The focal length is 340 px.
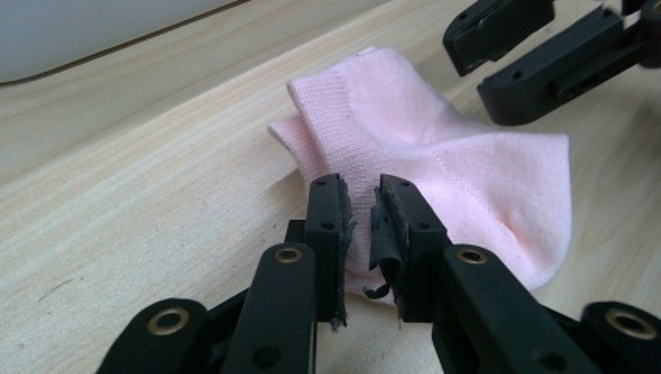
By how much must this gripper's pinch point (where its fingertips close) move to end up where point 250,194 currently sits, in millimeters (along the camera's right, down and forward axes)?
(-40, -5, 14)

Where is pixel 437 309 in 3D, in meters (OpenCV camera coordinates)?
(0.022, 0.025, 0.069)

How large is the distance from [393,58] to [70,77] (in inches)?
5.21

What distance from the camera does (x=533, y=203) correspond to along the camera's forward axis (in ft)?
0.322

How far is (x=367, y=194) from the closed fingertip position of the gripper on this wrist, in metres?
0.013

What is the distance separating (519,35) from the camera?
12.6 cm

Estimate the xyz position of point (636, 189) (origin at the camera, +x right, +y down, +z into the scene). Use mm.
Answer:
(149, 1, 163)

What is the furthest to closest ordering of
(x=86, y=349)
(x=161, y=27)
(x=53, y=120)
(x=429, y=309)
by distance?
(x=161, y=27), (x=53, y=120), (x=86, y=349), (x=429, y=309)

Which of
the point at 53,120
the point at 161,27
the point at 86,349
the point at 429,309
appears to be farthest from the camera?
the point at 161,27

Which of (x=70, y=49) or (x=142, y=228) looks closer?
(x=142, y=228)

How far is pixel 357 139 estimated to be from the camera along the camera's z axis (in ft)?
0.336

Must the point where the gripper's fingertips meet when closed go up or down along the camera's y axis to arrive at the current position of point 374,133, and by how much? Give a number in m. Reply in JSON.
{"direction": "up", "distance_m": 0.025}

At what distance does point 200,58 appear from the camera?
0.518 ft

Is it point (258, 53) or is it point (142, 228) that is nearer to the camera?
point (142, 228)

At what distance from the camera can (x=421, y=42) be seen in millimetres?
193

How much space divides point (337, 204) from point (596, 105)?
19.5 centimetres

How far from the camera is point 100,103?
13.6 centimetres

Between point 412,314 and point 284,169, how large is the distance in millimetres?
81

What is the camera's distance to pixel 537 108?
4.31 inches

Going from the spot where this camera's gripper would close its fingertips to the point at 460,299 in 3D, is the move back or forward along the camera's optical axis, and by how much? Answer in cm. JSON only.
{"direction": "back", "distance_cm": 5.9}

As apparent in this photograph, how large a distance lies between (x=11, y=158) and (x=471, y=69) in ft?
0.560

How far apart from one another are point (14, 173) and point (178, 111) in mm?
59

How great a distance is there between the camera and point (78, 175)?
0.120 meters

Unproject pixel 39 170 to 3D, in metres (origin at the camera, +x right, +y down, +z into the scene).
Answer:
(-0.103, -0.006, 0.119)

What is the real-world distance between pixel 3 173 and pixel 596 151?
0.255 metres

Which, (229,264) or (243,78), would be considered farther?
(243,78)

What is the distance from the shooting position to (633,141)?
0.594 feet
